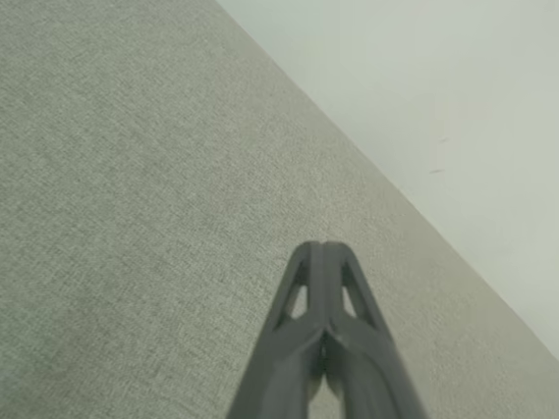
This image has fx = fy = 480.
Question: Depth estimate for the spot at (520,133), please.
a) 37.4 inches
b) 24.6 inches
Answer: b

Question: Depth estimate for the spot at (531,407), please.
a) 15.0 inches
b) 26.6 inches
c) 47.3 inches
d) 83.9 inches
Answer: a

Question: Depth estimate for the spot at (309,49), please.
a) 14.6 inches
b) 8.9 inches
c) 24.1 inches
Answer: c

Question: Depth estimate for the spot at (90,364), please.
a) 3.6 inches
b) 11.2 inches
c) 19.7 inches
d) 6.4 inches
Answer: d

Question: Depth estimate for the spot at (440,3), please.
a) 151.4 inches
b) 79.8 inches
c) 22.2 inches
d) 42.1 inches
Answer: c

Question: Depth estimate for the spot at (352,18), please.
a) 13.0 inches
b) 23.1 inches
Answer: b

